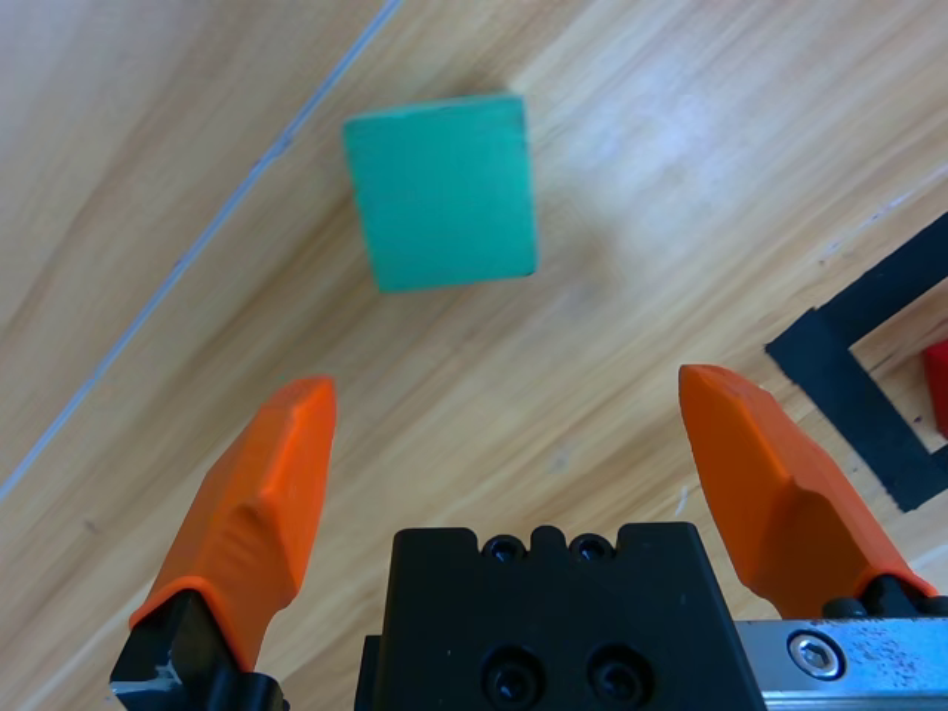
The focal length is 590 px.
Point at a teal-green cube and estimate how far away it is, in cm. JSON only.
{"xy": [439, 169], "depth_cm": 13.0}
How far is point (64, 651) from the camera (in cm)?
26.3
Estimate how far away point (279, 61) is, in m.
0.155
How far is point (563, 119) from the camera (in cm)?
16.2
